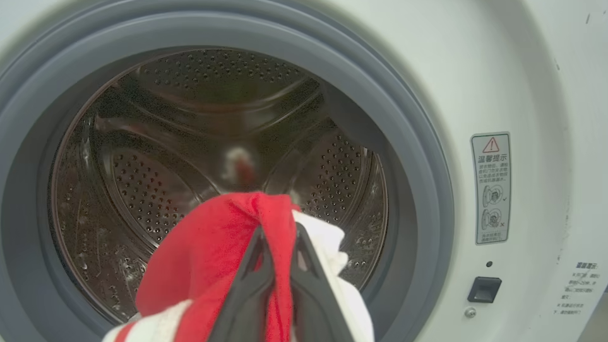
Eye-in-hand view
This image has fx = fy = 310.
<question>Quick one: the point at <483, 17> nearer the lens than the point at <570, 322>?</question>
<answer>Yes.</answer>
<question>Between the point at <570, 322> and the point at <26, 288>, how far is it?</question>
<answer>About 41.6cm.</answer>
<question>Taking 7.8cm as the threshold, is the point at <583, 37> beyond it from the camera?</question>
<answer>Yes.</answer>
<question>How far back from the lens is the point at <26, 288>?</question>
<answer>The point at <26, 288> sits about 20.7cm away.</answer>
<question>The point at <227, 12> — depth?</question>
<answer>Approximately 17.7cm.</answer>
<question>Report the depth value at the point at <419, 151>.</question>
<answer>Depth: 20.1cm.</answer>
